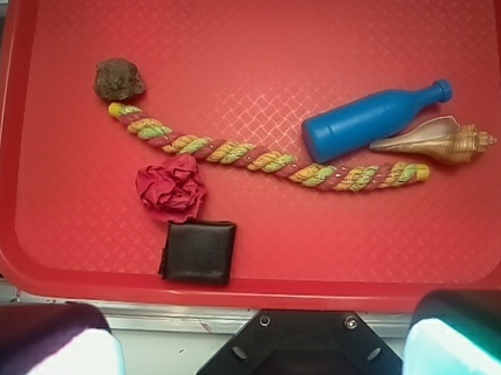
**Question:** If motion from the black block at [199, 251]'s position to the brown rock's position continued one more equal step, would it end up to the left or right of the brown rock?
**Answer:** Left

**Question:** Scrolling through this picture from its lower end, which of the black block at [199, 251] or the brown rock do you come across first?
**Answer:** The black block

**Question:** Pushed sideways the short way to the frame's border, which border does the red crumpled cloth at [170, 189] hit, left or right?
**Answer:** Left

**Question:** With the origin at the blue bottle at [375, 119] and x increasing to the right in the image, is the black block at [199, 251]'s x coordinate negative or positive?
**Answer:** Negative

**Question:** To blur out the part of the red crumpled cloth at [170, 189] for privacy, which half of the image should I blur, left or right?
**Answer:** Left

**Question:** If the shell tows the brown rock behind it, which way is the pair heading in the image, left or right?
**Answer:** Right

